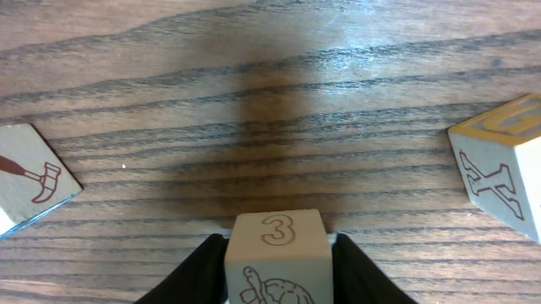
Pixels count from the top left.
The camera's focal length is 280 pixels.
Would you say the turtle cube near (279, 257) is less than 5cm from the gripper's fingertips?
Yes.
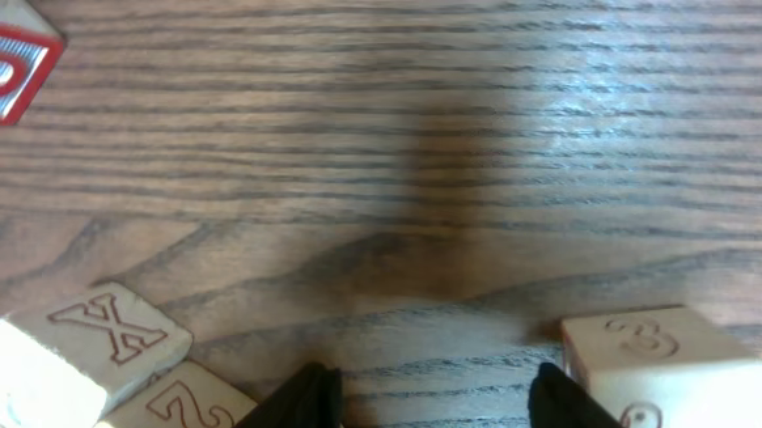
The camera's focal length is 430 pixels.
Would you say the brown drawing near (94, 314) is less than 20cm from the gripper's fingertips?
Yes.
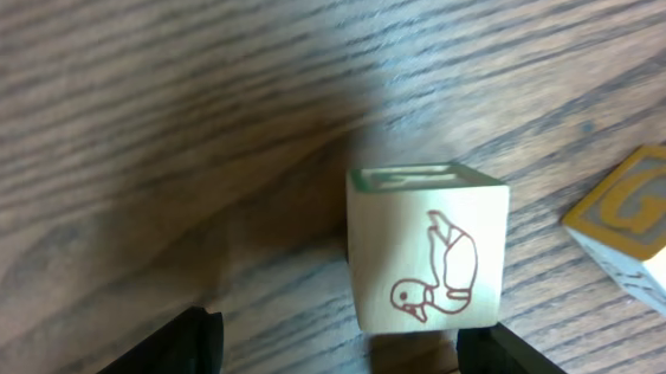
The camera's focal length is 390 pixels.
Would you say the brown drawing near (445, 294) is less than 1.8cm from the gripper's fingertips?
No.
